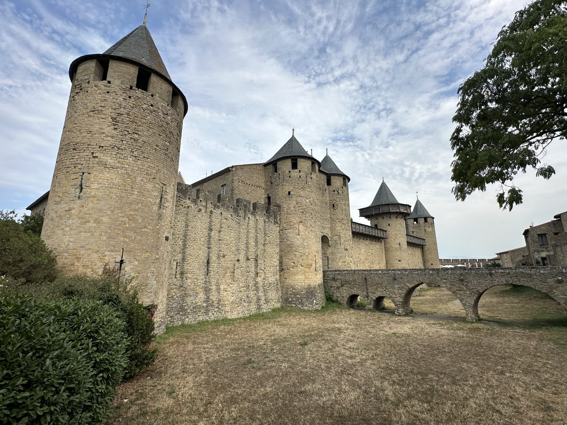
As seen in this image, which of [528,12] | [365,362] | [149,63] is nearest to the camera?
[528,12]

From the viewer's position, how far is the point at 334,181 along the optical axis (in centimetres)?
2255

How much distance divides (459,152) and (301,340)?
8024 millimetres

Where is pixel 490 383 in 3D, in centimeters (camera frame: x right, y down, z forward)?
(477, 395, 625)

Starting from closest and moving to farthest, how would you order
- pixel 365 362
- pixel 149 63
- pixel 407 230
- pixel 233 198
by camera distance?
1. pixel 365 362
2. pixel 149 63
3. pixel 233 198
4. pixel 407 230

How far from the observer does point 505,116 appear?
239 inches

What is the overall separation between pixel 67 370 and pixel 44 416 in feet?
1.36

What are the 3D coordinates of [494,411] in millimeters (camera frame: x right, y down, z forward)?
(3888, 3672, 4996)

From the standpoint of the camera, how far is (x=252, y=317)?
14234 mm

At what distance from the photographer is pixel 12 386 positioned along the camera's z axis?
8.28 feet

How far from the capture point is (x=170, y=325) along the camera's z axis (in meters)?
11.3

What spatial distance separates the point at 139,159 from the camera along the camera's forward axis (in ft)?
29.6

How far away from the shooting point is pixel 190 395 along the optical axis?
220 inches

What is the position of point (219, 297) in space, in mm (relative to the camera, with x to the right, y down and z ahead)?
(-3182, 4237, 13438)

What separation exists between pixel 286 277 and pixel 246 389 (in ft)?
36.6

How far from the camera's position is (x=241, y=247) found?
15070mm

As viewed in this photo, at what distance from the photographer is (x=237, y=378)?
21.5 ft

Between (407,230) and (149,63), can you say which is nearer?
(149,63)

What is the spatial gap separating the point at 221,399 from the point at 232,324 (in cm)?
725

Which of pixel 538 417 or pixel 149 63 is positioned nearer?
pixel 538 417

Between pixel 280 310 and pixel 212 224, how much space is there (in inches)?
265

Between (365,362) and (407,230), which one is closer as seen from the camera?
(365,362)

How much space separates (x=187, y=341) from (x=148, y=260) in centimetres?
322
